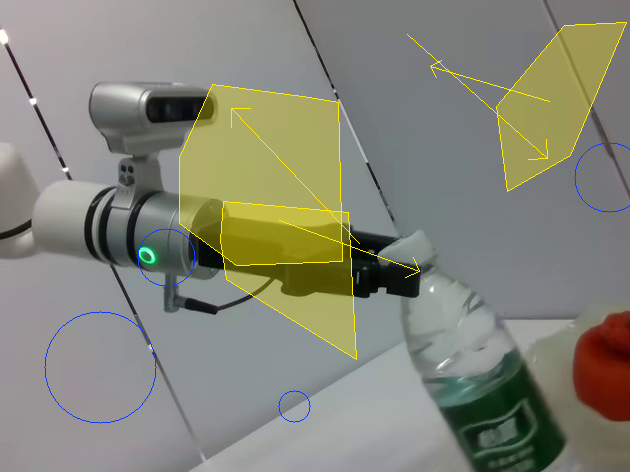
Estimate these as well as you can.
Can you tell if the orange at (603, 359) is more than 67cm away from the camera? Nope.
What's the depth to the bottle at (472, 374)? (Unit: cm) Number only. 34.0
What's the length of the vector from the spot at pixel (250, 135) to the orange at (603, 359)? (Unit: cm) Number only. 57.9
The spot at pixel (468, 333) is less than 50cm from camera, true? Yep.
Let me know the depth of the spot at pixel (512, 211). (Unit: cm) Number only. 71.1
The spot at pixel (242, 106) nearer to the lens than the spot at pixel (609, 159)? Nope.
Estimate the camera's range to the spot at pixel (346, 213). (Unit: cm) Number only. 91.3
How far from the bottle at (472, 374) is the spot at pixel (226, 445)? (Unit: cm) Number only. 58.0
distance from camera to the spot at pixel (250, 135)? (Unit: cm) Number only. 86.6
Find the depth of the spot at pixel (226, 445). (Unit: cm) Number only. 83.4
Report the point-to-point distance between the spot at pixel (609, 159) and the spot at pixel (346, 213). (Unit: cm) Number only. 41.7
